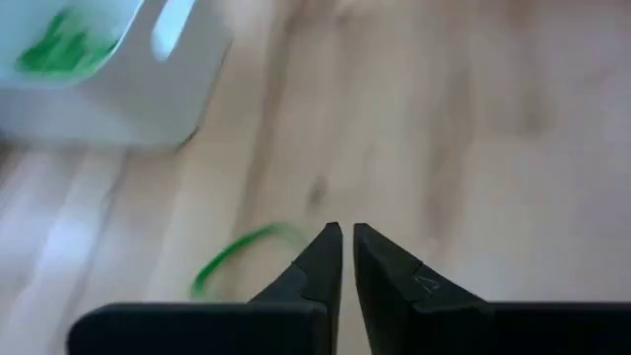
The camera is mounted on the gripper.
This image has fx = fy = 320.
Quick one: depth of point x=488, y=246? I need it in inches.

6.4 in.

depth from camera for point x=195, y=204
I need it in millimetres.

202 mm.

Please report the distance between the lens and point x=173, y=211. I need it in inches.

8.0 in.

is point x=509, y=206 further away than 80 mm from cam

Yes.

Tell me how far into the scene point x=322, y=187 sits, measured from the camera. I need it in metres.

0.192 m.

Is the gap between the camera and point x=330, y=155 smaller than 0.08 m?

No.

